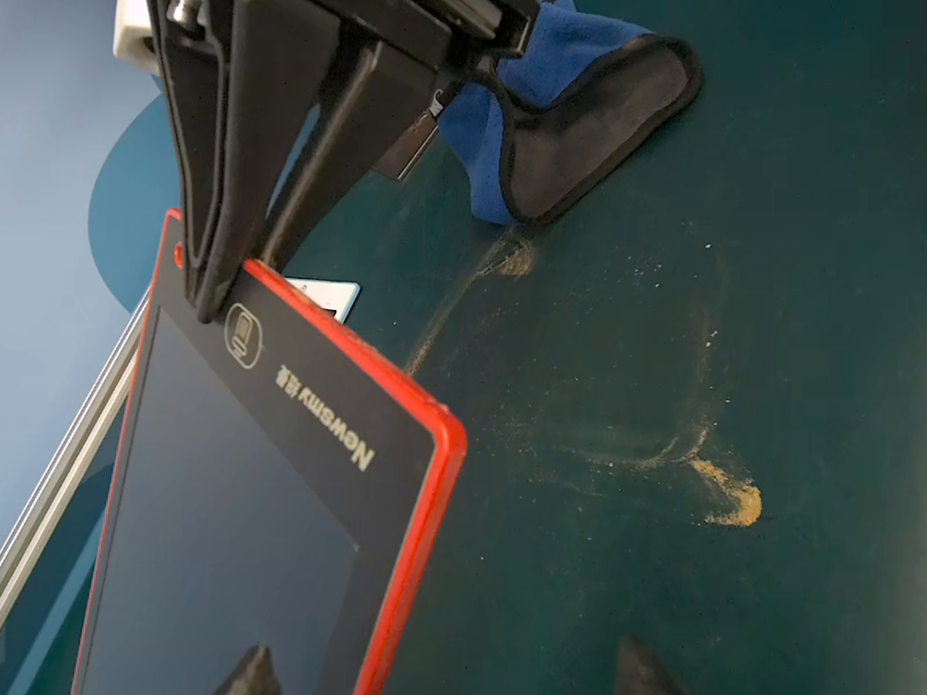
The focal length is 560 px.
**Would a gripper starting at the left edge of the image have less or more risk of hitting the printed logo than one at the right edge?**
more

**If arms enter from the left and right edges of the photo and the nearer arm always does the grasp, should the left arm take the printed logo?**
yes

